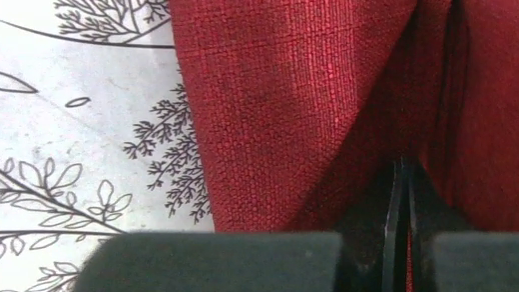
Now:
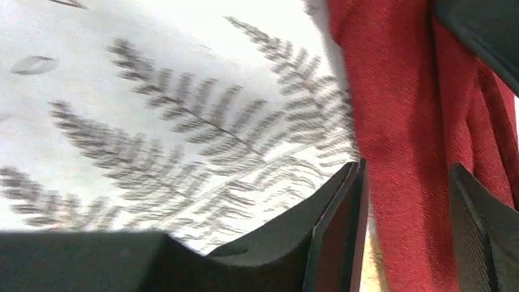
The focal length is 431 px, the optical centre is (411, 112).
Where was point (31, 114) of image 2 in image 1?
out of view
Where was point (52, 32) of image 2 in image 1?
out of view
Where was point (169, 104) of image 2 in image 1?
out of view
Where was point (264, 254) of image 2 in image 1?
on the gripper
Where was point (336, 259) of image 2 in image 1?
on the gripper
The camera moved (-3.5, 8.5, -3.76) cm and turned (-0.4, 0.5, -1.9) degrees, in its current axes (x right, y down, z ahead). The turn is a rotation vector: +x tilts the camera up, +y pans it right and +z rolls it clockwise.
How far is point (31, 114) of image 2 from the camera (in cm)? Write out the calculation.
Match in image 1: out of view, so can't triangulate
Depth by eye ≈ 9.7 cm
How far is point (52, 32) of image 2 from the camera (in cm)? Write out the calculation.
Match in image 1: out of view, so can't triangulate
Depth by eye ≈ 9.7 cm
